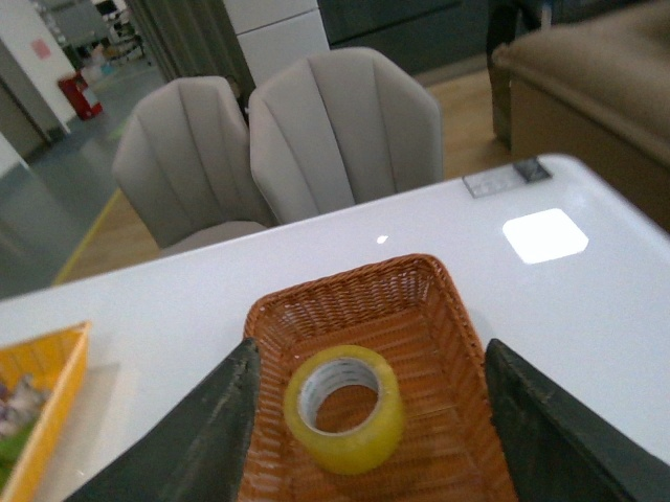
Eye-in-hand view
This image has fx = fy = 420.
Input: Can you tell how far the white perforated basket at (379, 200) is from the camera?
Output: I don't see any white perforated basket in this image.
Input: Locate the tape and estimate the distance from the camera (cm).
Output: (345, 409), 43.9 centimetres
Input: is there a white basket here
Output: No
